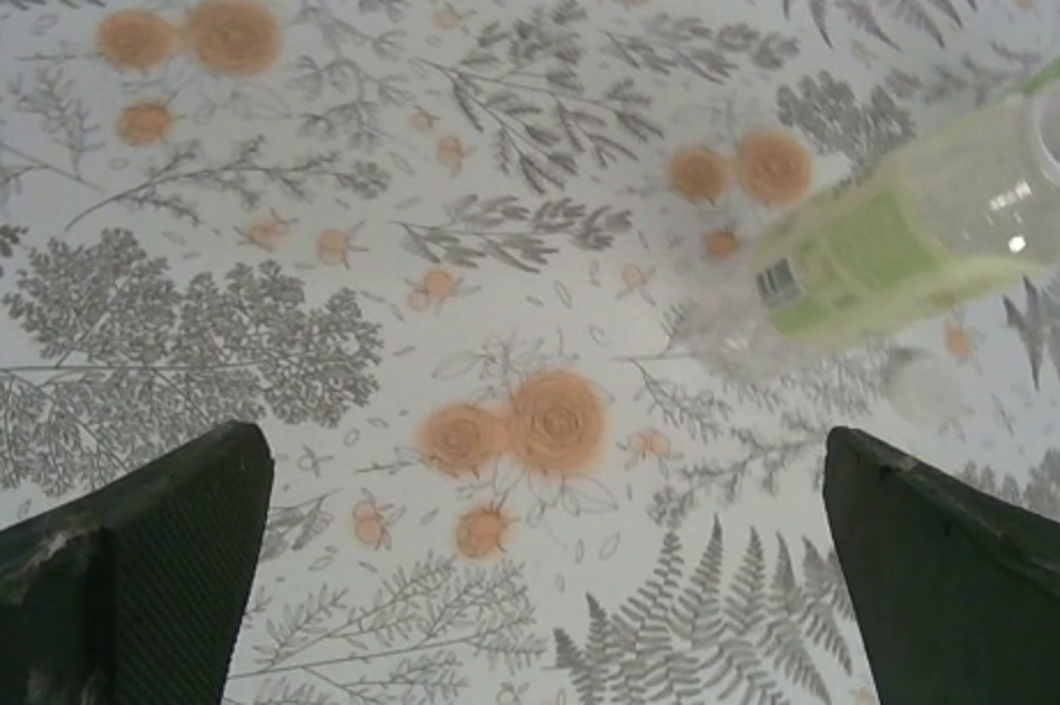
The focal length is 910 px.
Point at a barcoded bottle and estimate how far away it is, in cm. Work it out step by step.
Position in the image: (975, 206)
Opposite edges: (948, 125), (1031, 271)
Size in the image = √((1031 − 948)² + (271 − 125)²) = 168 px
Real size ≈ 4.9 cm
Distance = focal length × real size ÷ size in the image = 910 × 4.9 ÷ 168 = 26.5 cm
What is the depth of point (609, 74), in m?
0.439
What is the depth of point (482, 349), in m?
0.390
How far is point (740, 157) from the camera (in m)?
0.446
